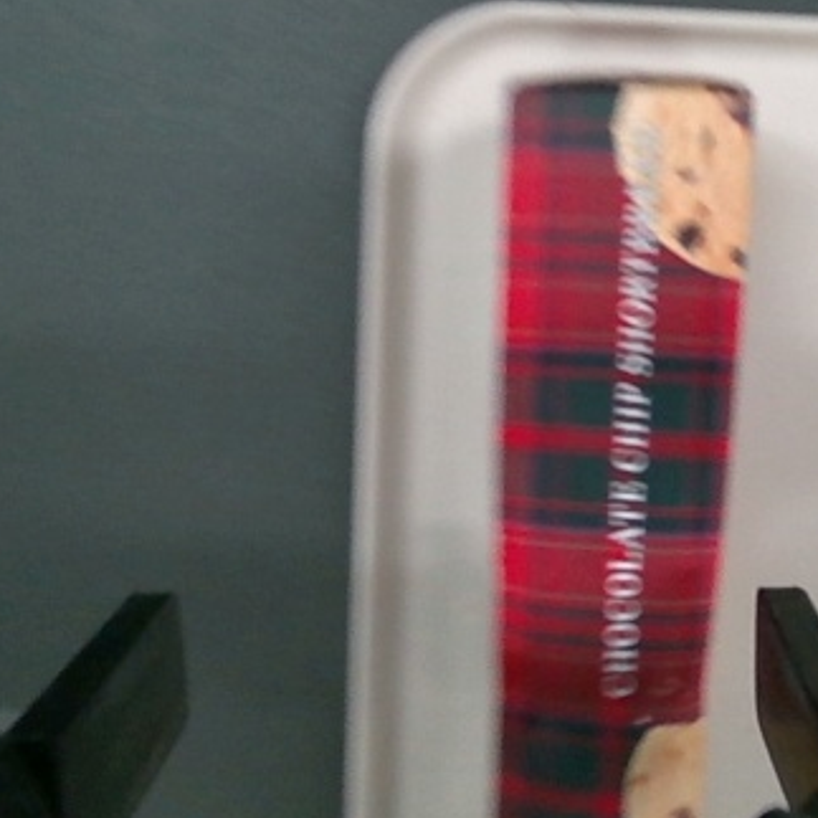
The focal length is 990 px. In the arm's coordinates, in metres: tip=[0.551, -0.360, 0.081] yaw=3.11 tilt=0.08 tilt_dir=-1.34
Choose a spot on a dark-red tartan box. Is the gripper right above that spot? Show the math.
Dark-red tartan box: pixel (626, 469)
Spot straight below the gripper: (488, 470)
Error right in the picture ~ 0.026 m
Error up in the picture ~ 0.027 m
Picture right, in the arm's axes = (cos(yaw), sin(yaw)) = (cos(3.11), sin(3.11)) = (-1.000, 0.032)
Picture up, in the arm's axes = (-sin(yaw), cos(yaw)) = (-0.032, -1.000)
Move = error right * picture right + error up * picture up = 0.026 * (-1.000, 0.032) + 0.027 * (-0.032, -1.000) = (-0.027, -0.026) m
Target = tip + move = (0.551, -0.360) + (-0.027, -0.026) = (0.524, -0.386) m
Length of the move = sqrt((-0.027)**2 + (-0.026)**2) = 0.037 m
Lined up (within 0.02 m)? 0.037 >= 0.02, so no
